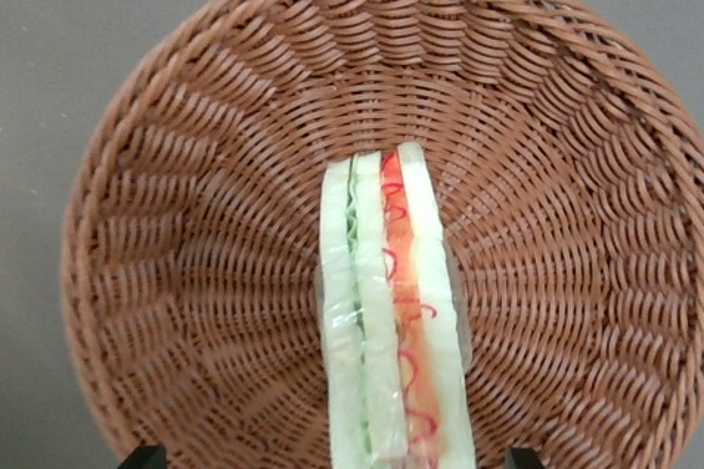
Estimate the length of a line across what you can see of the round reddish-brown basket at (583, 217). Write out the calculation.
Physical size: about 28.9 cm
Opposite edges: (105, 433), (683, 109)
Size in pixels = sqrt((683 - 105)^2 + (433 - 109)^2) = 663 px
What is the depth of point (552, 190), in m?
0.278
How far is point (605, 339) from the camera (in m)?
0.287
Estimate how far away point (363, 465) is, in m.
0.186
